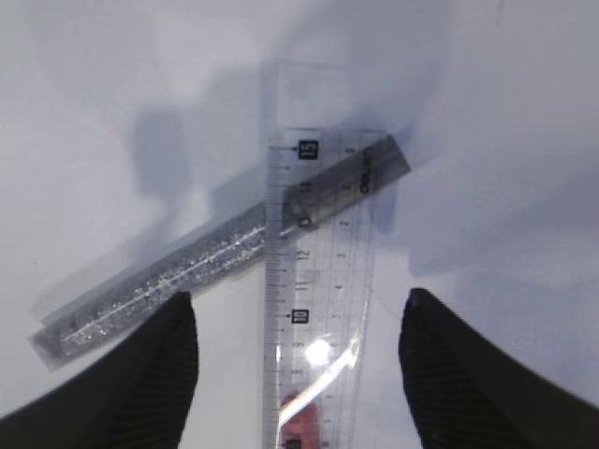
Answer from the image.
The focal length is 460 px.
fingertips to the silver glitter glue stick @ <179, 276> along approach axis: 0.8 in
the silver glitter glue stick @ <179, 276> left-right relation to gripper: Left
